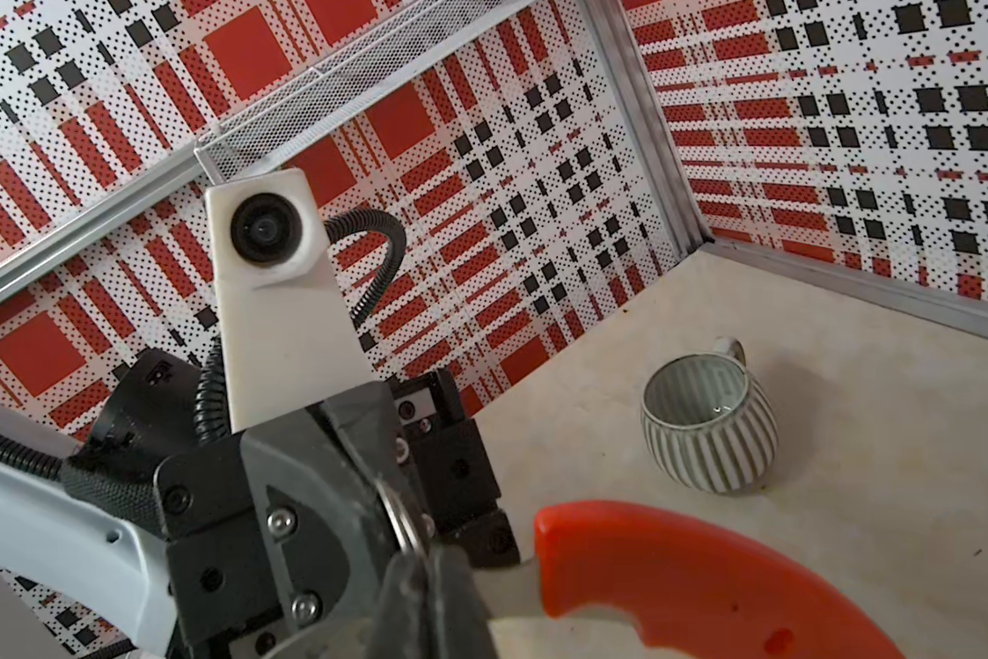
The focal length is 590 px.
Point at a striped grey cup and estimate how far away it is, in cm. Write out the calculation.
Position in the image: (730, 432)
Edge pixels: (650, 450), (766, 396)
Size in pixels = √((766 - 650)² + (450 - 396)²) = 128 px
Real size ≈ 9.7 cm
Distance from the camera = focal length × real size / size in pixels = 590 × 9.7 / 128 = 44.7 cm
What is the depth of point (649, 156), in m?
0.803
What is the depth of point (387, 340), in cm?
77.0
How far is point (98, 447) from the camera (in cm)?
25.0
